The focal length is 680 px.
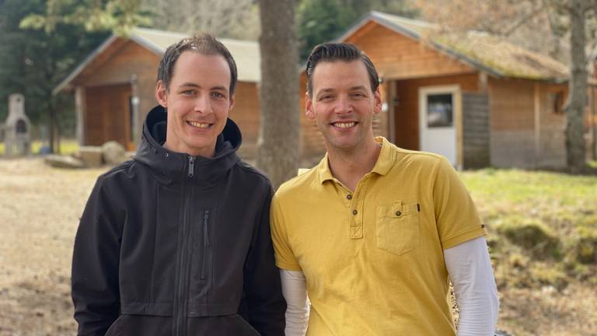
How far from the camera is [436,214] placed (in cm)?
266

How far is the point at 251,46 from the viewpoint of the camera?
27.6 m

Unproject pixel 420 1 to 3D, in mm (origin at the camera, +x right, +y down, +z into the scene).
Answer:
(3208, -4369, 17922)

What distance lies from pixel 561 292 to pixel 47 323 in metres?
5.47

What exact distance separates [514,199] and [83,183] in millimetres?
10072

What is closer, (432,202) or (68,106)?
(432,202)

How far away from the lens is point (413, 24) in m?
20.6

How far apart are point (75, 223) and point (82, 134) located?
15.6 m

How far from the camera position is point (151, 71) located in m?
23.4

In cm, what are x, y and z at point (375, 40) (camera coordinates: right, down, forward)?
(228, -379, 2039)

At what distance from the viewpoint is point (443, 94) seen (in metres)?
20.9

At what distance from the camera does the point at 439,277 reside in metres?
2.71

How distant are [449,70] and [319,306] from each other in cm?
1656

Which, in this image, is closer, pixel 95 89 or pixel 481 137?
pixel 481 137

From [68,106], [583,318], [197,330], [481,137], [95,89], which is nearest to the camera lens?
[197,330]

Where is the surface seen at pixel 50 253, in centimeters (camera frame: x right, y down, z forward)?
(-313, 109, 866)

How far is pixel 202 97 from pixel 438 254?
3.74ft

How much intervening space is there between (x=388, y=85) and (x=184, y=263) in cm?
1816

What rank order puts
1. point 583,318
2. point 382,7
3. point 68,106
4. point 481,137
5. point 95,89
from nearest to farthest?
point 583,318
point 481,137
point 95,89
point 68,106
point 382,7

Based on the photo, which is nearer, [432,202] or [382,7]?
[432,202]

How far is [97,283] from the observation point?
8.77 feet

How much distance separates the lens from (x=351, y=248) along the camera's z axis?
270 cm

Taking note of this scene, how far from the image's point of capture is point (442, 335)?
2.66 metres
